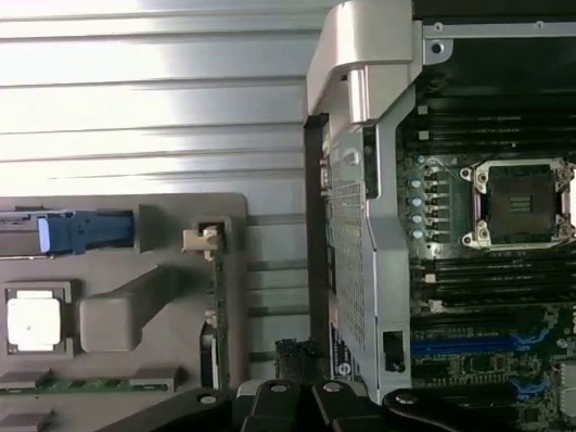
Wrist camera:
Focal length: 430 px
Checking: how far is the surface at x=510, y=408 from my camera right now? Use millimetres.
From the viewpoint of this photo, the surface at x=510, y=408 is 363mm away.

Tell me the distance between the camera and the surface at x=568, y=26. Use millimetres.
In this image, the depth of the surface at x=568, y=26 is roughly 209mm.

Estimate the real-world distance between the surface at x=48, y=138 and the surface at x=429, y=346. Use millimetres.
A straight line from the surface at x=48, y=138 to the surface at x=429, y=346 would be 369mm long.

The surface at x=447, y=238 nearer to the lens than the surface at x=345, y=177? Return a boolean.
false

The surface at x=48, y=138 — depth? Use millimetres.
In camera coordinates, the surface at x=48, y=138 has a depth of 360mm.

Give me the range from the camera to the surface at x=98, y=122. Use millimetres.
From the viewpoint of this photo, the surface at x=98, y=122 is 362mm away.

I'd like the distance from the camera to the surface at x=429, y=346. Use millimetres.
Along the camera's viewing axis, the surface at x=429, y=346 is 358mm out.

